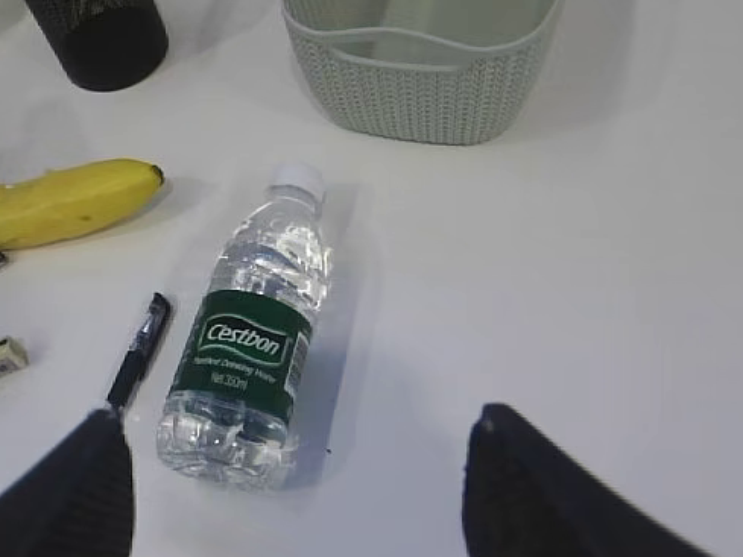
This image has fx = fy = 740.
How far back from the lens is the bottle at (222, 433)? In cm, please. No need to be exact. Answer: roughly 33cm
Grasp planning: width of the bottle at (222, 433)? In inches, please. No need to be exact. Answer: roughly 2in
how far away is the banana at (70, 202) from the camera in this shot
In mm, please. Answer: roughly 439mm
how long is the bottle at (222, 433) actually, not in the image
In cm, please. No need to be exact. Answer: roughly 17cm
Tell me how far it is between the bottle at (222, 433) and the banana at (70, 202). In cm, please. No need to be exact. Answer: roughly 18cm
